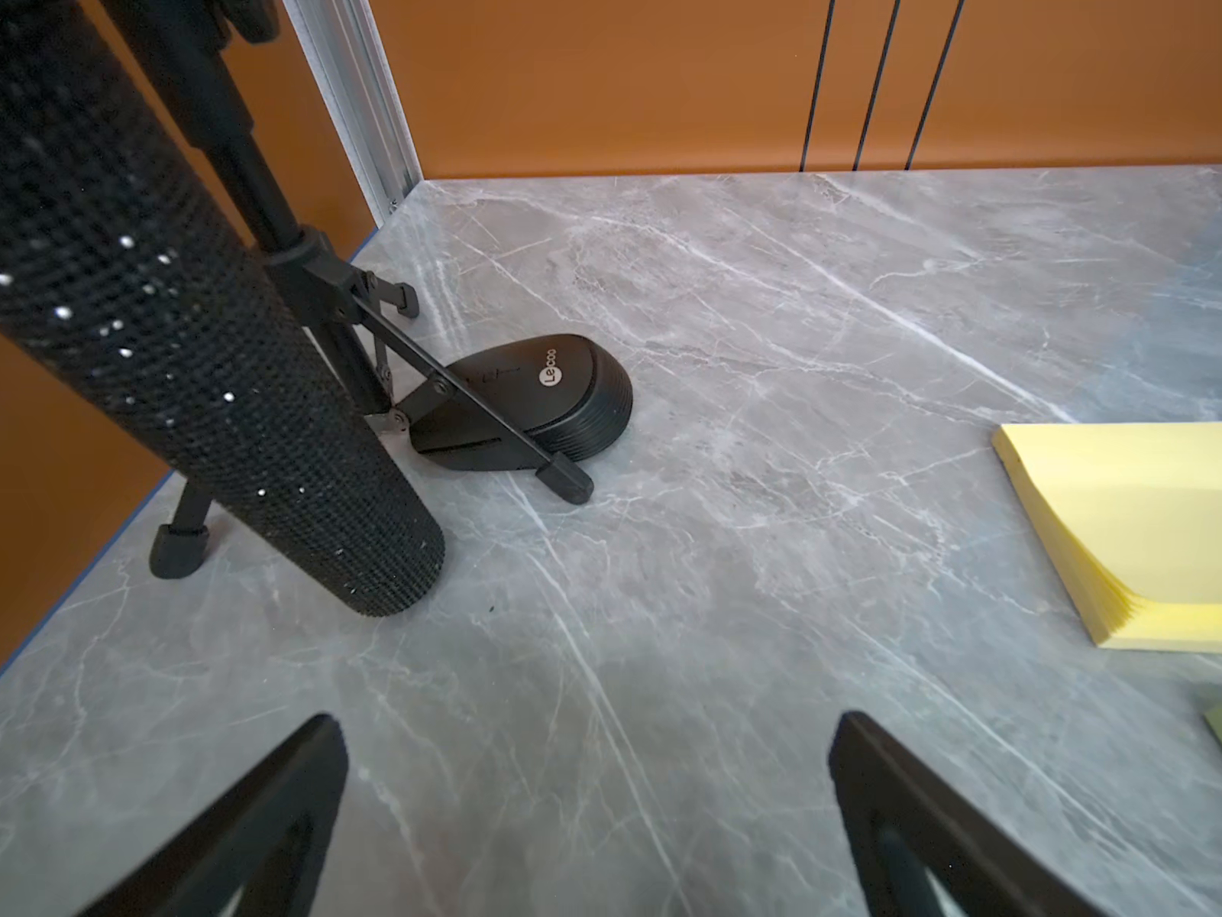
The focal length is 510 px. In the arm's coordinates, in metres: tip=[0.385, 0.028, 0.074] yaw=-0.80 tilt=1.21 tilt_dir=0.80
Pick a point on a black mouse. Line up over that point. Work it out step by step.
Black mouse: pixel (550, 397)
Going straight down, the gripper lands at: (611, 808)
Gap right in the picture ≈ -0.019 m
Gap up in the picture ≈ 0.124 m
Picture right, in the arm's axes = (cos(yaw), sin(yaw)) = (cos(-0.80), sin(-0.80)) = (0.697, -0.717)
Picture up, in the arm's axes = (-sin(yaw), cos(yaw)) = (0.717, 0.697)
Move = gap right × picture right + gap up × picture up = -0.019 × (0.697, -0.717) + 0.124 × (0.717, 0.697) = (0.076, 0.100) m
Goal = tip + move = (0.385, 0.028) + (0.076, 0.100) = (0.461, 0.128) m
Distance to move = √(0.076² + 0.100²) = 0.126 m
Already lined up (within 0.02 m)? 0.126 ≥ 0.02, so no
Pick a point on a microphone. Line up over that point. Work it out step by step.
Microphone: pixel (111, 319)
Going straight down, the gripper lands at: (611, 808)
Gap right in the picture ≈ -0.073 m
Gap up in the picture ≈ 0.044 m
Picture right, in the arm's axes = (cos(yaw), sin(yaw)) = (cos(-0.80), sin(-0.80)) = (0.697, -0.717)
Picture up, in the arm's axes = (-sin(yaw), cos(yaw)) = (0.717, 0.697)
Move = gap right × picture right + gap up × picture up = -0.073 × (0.697, -0.717) + 0.044 × (0.717, 0.697) = (-0.019, 0.083) m
Goal = tip + move = (0.385, 0.028) + (-0.019, 0.083) = (0.366, 0.111) m
Distance to move = √((-0.019)² + 0.083²) = 0.085 m
Already lined up (within 0.02 m)? 0.085 ≥ 0.02, so no
